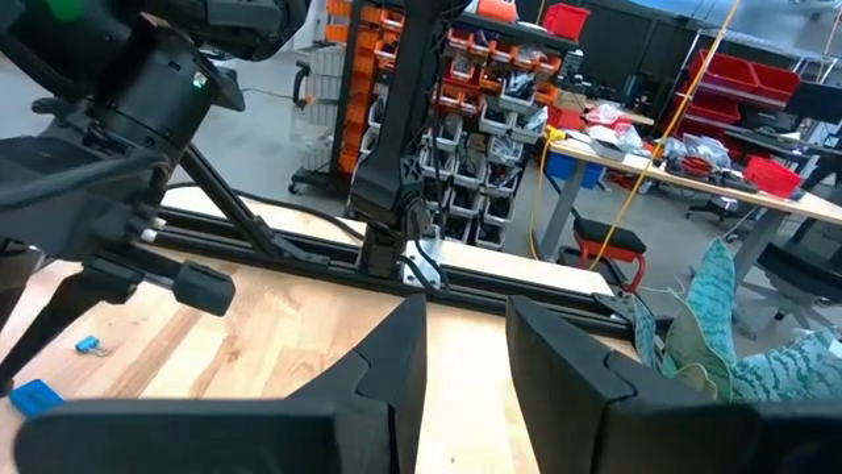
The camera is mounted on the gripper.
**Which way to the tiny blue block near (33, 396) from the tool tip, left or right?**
Left.

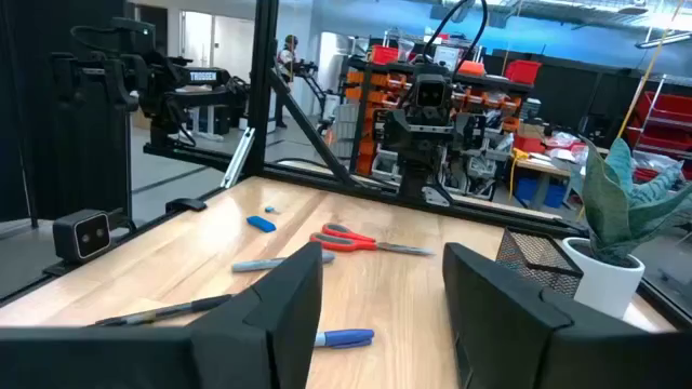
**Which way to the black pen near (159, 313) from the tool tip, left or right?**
Left.

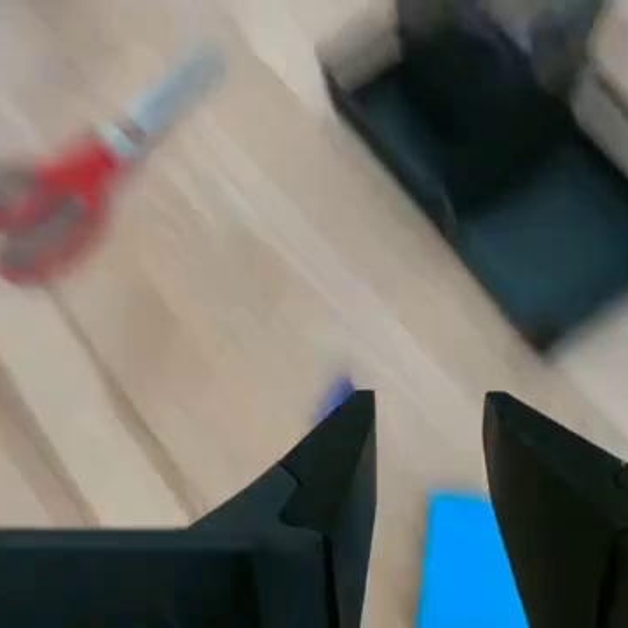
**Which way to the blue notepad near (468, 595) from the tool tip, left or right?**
Right.

